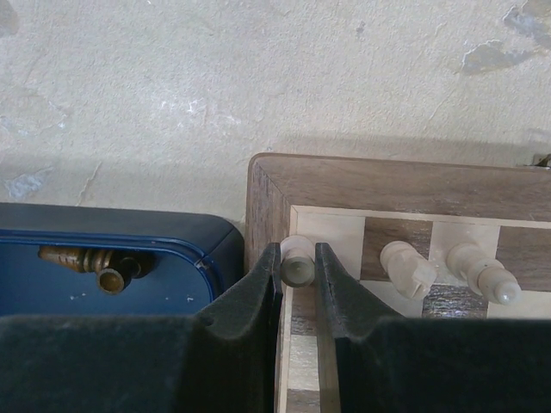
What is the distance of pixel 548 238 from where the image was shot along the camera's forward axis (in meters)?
0.159

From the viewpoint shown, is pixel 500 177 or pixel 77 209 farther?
pixel 77 209

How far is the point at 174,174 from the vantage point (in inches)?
7.79

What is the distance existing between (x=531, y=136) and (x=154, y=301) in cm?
21.4

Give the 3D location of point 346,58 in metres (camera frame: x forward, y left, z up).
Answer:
(0.180, -0.035, 0.072)

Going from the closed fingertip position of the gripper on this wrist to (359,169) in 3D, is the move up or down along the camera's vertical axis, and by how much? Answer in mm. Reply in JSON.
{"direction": "up", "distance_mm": 34}

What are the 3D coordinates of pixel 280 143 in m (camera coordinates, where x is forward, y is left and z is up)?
(0.190, -0.003, 0.032)

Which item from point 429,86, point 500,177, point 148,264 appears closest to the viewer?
point 500,177

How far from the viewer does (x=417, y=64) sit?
177 millimetres

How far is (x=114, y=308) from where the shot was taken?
211 millimetres

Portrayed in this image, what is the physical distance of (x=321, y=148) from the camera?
0.616 ft

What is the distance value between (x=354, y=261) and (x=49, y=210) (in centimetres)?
15.1

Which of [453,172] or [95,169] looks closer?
[453,172]

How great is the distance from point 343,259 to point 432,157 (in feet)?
0.228

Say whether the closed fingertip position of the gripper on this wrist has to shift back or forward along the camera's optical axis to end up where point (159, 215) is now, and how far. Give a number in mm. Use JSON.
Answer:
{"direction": "forward", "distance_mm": 39}

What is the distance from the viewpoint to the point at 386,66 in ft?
0.585

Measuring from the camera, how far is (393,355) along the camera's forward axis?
3.3 cm

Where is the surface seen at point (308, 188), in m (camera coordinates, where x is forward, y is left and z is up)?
(0.167, -0.015, 0.008)

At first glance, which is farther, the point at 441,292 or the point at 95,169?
the point at 95,169

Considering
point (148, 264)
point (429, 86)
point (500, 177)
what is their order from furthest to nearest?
point (148, 264), point (429, 86), point (500, 177)

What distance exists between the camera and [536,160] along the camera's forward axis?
0.581 ft

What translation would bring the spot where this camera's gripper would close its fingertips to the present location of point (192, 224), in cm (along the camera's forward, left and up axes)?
(2.3, 4.7, 0.9)

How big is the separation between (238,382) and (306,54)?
0.162 metres

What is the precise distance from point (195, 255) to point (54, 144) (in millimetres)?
115

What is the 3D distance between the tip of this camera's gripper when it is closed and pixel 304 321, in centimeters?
4.6

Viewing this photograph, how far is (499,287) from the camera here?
124mm

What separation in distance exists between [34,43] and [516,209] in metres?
0.244
